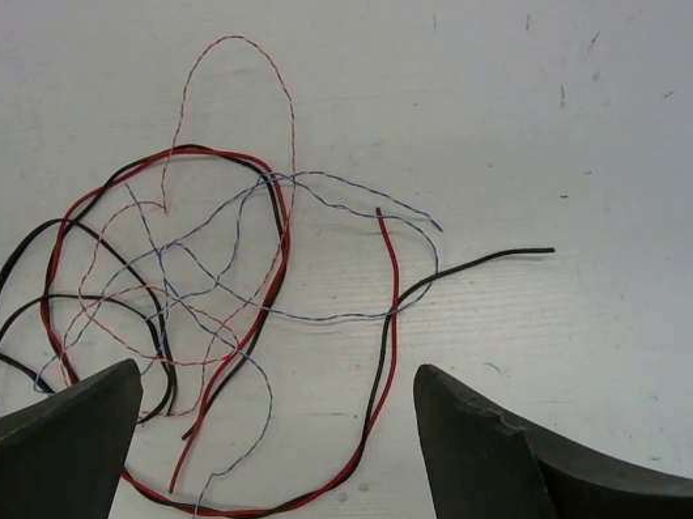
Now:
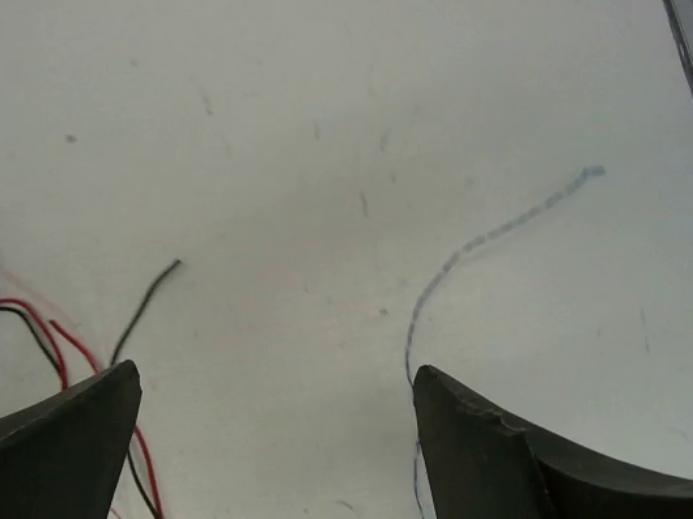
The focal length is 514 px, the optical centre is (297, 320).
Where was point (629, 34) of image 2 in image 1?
out of view
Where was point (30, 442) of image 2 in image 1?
on the gripper
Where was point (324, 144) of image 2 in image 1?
[534, 37]
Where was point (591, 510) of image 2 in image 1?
on the gripper
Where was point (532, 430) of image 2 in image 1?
on the gripper
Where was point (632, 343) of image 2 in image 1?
out of view
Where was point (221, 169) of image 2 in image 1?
[425, 43]
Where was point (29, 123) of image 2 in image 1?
out of view
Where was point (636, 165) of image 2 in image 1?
out of view
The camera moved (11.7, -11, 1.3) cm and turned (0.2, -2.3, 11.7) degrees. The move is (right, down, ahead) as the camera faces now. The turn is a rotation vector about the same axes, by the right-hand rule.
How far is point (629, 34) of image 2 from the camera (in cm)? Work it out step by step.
Same point in image 1: out of view, so can't triangulate
Depth ≈ 28.8 cm
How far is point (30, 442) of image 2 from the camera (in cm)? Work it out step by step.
Same point in image 1: it moves with the camera, so can't triangulate
Depth ≈ 8.9 cm
